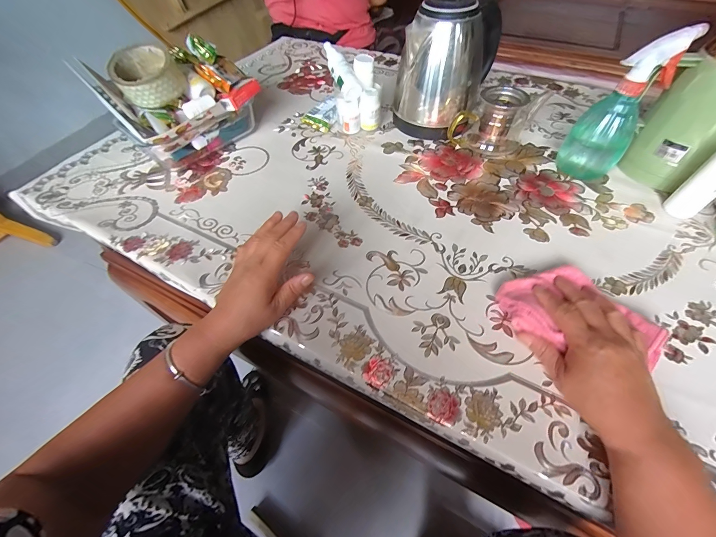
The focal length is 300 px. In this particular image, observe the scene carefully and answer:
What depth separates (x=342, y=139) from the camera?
56.9 cm

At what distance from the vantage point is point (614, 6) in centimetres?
128.9

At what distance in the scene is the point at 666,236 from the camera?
40.8 cm

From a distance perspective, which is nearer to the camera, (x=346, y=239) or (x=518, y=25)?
(x=346, y=239)

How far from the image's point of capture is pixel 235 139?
1.873 feet

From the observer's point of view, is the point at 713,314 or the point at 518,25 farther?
the point at 518,25

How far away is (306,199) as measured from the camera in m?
0.48

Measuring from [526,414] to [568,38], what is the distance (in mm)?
1897

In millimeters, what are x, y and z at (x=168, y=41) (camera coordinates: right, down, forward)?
(-906, -1088, 1441)

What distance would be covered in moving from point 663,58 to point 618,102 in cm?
5.5

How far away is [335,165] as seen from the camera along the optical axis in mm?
529

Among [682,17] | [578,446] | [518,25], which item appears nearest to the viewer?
[578,446]

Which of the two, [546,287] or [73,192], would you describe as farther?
[73,192]

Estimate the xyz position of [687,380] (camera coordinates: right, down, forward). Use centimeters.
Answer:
(33.2, 11.2, 30.3)

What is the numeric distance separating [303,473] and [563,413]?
0.63 m

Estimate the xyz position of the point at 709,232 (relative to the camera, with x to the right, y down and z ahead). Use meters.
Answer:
(0.477, -0.049, 0.408)

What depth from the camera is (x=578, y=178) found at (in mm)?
482

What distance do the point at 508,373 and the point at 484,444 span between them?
0.248 feet

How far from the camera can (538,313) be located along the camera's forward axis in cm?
32.0

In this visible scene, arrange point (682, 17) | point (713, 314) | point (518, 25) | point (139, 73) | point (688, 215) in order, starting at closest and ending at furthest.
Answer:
point (713, 314) < point (688, 215) < point (139, 73) < point (682, 17) < point (518, 25)

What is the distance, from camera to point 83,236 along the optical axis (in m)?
1.10

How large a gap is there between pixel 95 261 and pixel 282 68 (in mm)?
1027

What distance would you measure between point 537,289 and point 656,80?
0.34 m
